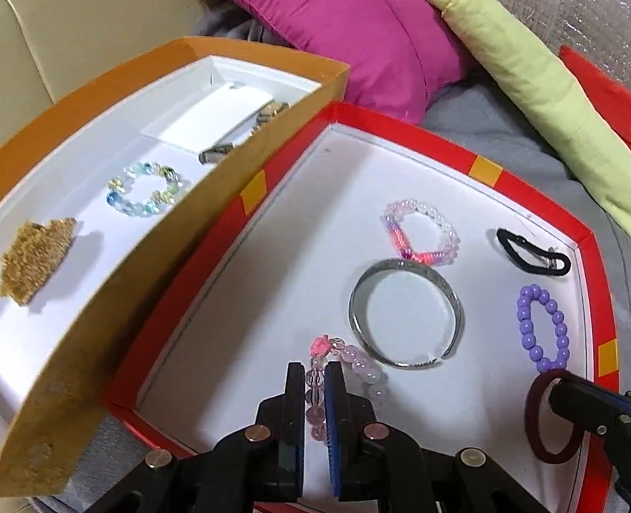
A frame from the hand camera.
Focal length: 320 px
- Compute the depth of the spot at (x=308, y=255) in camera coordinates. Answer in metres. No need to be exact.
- 0.18 m
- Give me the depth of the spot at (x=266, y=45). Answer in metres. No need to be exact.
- 0.25 m
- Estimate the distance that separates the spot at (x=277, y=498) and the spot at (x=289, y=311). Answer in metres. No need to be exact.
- 0.10 m
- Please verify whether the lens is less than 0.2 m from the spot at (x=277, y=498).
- yes
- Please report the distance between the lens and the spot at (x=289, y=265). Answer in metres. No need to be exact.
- 0.17 m
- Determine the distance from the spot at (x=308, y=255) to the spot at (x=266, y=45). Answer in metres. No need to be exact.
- 0.22 m
